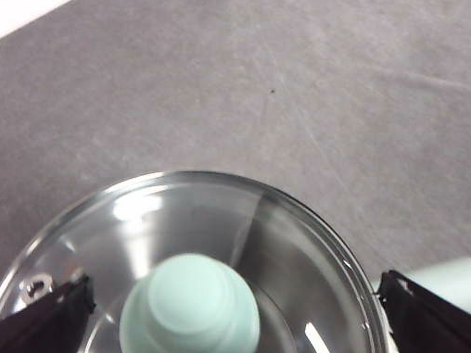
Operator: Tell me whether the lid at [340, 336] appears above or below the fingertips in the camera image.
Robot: below
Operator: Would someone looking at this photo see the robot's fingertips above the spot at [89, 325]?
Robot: yes
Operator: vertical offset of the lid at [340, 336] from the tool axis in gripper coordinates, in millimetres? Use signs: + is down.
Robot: 53
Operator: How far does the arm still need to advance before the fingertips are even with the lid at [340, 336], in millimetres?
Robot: 41
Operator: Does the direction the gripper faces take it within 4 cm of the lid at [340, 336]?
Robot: no
